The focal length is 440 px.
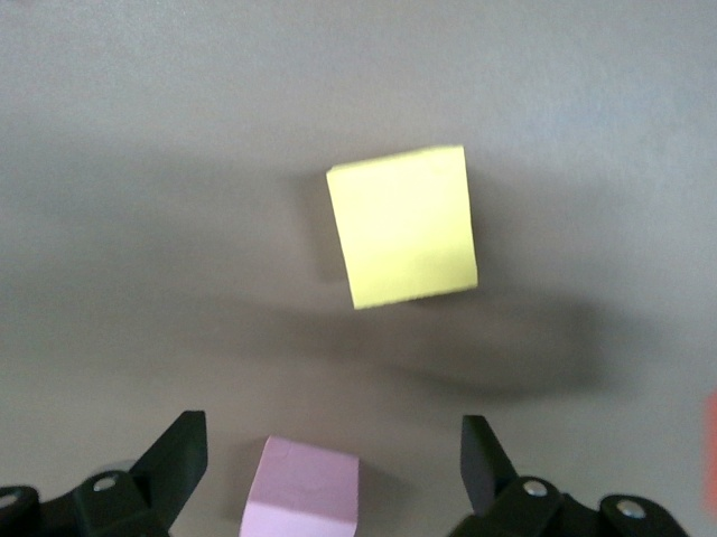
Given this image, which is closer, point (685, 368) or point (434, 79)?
point (434, 79)

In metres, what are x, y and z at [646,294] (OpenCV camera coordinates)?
(0.174, 0.013, 0.263)

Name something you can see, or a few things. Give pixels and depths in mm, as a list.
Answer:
- pink cube (300, 491): 254 mm

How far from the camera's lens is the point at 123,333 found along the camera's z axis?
26.8 cm

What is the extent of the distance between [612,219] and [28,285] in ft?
1.140

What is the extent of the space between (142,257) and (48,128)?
83mm

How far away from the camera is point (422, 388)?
0.280m

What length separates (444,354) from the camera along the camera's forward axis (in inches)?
10.76

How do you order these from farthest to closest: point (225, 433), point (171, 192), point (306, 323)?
1. point (225, 433)
2. point (306, 323)
3. point (171, 192)

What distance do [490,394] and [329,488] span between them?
0.384 ft

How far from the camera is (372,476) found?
300 mm

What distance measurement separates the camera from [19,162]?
0.238 m

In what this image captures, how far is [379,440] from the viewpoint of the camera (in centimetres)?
29.2

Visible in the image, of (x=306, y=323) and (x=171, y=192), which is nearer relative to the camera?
(x=171, y=192)

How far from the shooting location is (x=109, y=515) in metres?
0.091

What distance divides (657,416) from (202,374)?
302 millimetres

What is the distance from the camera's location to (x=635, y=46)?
8.79 inches

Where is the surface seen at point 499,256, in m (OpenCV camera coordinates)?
(0.081, -0.010, 0.255)
